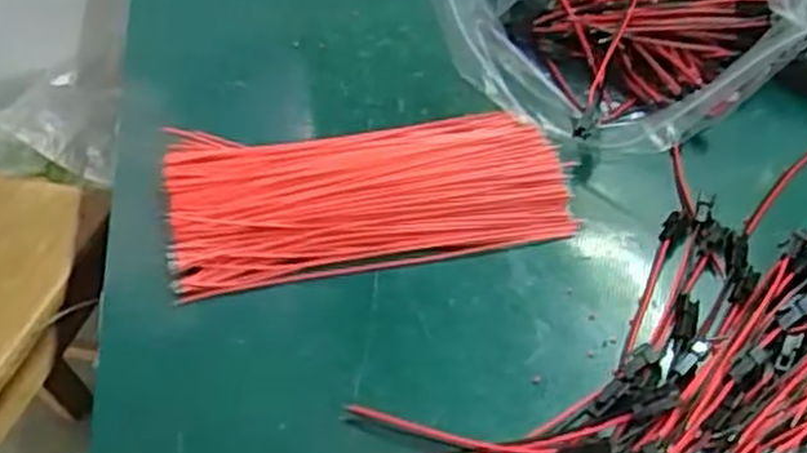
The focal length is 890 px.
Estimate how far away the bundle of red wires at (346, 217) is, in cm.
41.5
